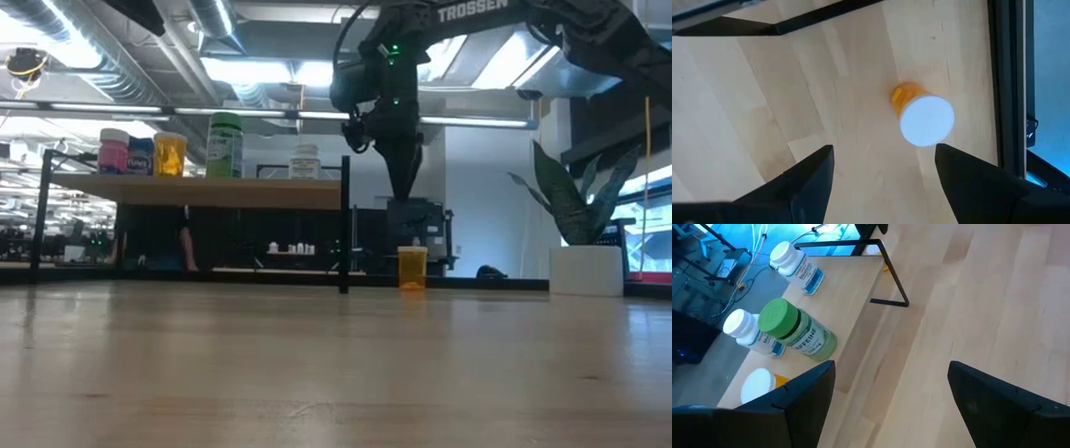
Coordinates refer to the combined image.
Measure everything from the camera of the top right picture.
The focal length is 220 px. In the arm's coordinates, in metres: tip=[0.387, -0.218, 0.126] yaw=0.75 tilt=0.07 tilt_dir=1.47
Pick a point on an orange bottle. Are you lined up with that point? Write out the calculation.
Orange bottle: pixel (921, 115)
Going straight down, the gripper lands at: (865, 101)
Gap right in the picture ~ 0.041 m
Gap up in the picture ~ 0.001 m
Picture right, in the arm's axes = (cos(yaw), sin(yaw)) = (cos(0.75), sin(0.75)) = (0.732, 0.682)
Picture up, in the arm's axes = (-sin(yaw), cos(yaw)) = (-0.682, 0.732)
Move = gap right * picture right + gap up * picture up = 0.041 * (0.732, 0.682) + 0.001 * (-0.682, 0.732) = (0.029, 0.029) m
New position = tip + move = (0.387, -0.218) + (0.029, 0.029) = (0.416, -0.189) m
Distance to move = sqrt(0.029**2 + 0.029**2) = 0.041 m
Lined up (within 0.02 m)? 0.041 >= 0.02, so no
